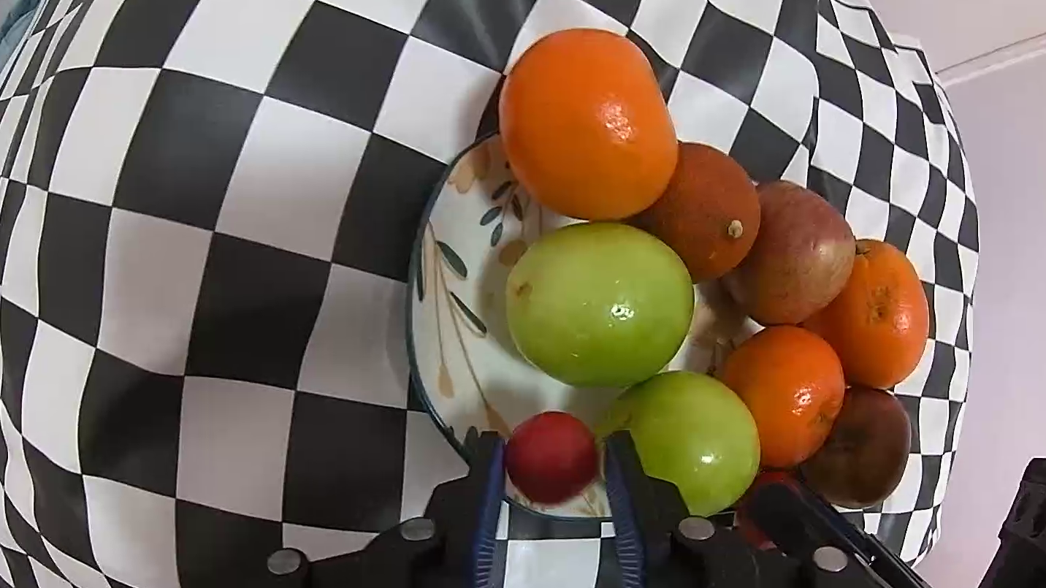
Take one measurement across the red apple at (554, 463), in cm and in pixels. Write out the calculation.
Actual size ≈ 2.4 cm
Edges: (530, 418), (572, 495)
Apparent size = √((572 − 530)² + (495 − 418)²) = 88 px
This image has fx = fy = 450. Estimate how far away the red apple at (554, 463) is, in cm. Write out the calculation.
Depth = focal length × actual size ÷ apparent size = 450 × 2.4 ÷ 88 = 12.3 cm
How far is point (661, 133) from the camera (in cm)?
12.5
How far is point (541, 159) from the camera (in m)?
0.118
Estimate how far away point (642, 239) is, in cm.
13.1
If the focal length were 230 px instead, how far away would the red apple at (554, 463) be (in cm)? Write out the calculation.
Depth = focal length × actual size ÷ apparent size = 230 × 2.4 ÷ 88 = 6.3 cm
